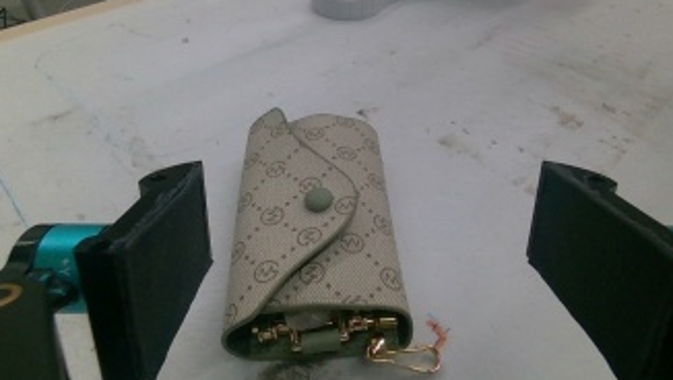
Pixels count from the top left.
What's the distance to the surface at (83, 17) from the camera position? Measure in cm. 35.5 cm
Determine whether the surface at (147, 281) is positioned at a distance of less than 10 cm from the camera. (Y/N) Y
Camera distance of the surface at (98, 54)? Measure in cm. 30.9 cm
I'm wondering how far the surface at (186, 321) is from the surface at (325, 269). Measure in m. 0.058 m
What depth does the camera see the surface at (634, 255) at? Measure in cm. 7.5 cm
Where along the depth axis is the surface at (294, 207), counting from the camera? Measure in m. 0.164 m
